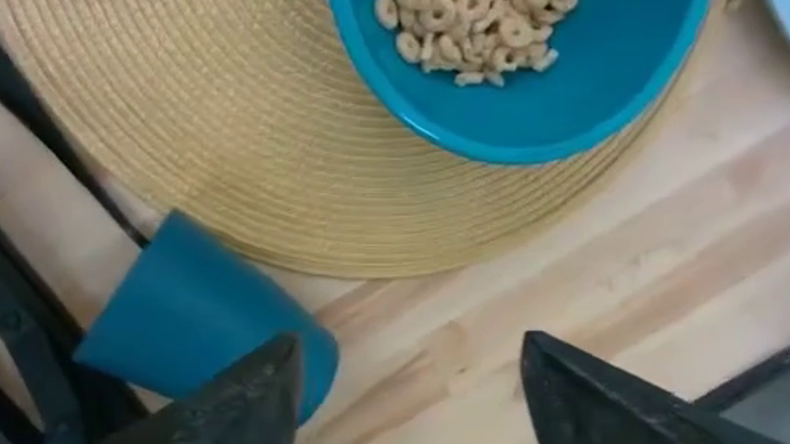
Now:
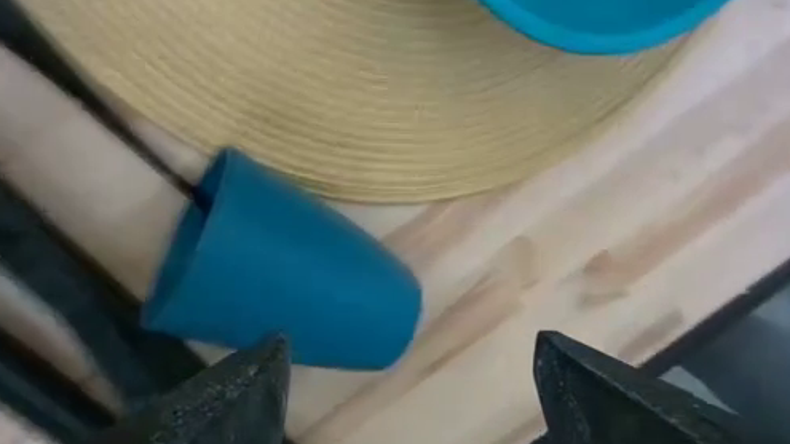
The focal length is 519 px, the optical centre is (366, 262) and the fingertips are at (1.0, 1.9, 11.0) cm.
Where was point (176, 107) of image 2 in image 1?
[142, 171]
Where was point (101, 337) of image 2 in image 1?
[34, 363]
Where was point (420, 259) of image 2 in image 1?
[352, 333]
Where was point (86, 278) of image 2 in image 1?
[38, 311]
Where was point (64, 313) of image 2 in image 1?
[5, 339]
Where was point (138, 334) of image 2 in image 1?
[72, 366]
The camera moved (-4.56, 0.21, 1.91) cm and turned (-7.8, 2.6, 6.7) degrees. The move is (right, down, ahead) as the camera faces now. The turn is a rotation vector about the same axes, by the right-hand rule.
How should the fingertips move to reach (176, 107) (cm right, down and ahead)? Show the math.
Same point in image 1: (142, 171)
Lens distortion: small
Without the rotation = (142, 171) rotated by (7.8, -2.6, -6.7) degrees = (92, 123)
Disparity in x = 92 - 176 = -84 px
Pixels from centre = 92 - 366 = -274 px
Depth = (focal length × move right - pixels from centre × move ahead) / disparity = (519 × (-4.56) - (-274) × 1.91) / (-84) = (-2366.64 - (-523.34)) / (-84) = -1843.3 / (-84) = 21.9 cm
Right of the camera = (x - centre x) × depth / focal length = (176 - 366) × 21.9 / 519 = -8.0 cm
Down from the camera = (y - centre y) × depth / focal length = (107 - 262) × 21.9 / 519 = -6.5 cm
From the fingertips = (right, down, depth) - fingertips = (-8.0, -6.5, 21.9) - (1.0, 1.9, 11.0) = (-9.0, -8.4, 10.9) cm
Between the fingers? no
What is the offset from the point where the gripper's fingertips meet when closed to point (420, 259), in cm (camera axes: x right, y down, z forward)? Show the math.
Same point in image 1: (352, 333)
Lens distortion: small
Without the rotation = (352, 333) rotated by (7.8, -2.6, -6.7) degrees = (333, 265)
Disparity in x = 333 - 420 = -87 px
Pixels from centre = 333 - 366 = -33 px
Depth = (focal length × move right - pixels from centre × move ahead) / disparity = (519 × (-4.56) - (-33) × 1.91) / (-87) = (-2366.64 - (-63.03)) / (-87) = -2303.61 / (-87) = 26.5 cm
Right of the camera = (x - centre x) × depth / focal length = (420 - 366) × 26.5 / 519 = 2.8 cm
Down from the camera = (y - centre y) × depth / focal length = (259 - 262) × 26.5 / 519 = -0.2 cm
From the fingertips = (right, down, depth) - fingertips = (2.8, -0.2, 26.5) - (1.0, 1.9, 11.0) = (1.8, -2.1, 15.5) cm
Between the fingers? no
